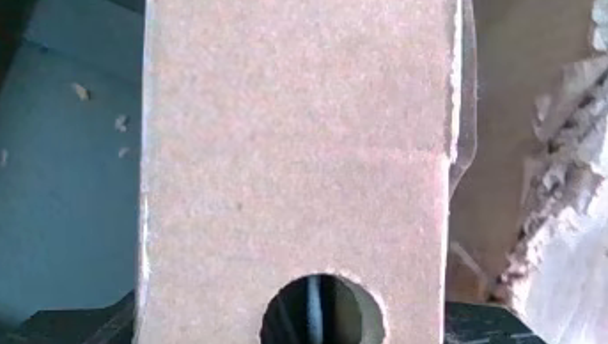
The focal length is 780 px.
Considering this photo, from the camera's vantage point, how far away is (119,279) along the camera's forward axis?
465mm

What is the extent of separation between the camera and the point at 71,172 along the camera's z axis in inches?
18.17

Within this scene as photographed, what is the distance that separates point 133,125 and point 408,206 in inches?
14.19

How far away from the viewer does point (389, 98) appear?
129 millimetres

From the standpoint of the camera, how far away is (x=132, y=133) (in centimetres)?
46.7

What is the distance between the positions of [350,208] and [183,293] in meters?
0.03

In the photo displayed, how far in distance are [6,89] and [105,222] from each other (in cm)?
9.9

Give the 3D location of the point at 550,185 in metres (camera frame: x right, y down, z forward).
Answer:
(0.082, 0.005, 0.269)

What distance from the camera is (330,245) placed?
0.414ft

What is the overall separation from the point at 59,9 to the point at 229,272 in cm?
36.8

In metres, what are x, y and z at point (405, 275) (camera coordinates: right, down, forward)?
(0.016, 0.017, 0.128)

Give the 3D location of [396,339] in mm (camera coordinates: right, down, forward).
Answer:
(15, 28, 127)

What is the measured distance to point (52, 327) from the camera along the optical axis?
12.5cm

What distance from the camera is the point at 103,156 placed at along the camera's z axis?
18.27 inches

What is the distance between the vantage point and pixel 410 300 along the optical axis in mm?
127

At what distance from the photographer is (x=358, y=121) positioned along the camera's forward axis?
128 millimetres

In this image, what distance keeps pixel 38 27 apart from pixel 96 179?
9.4cm
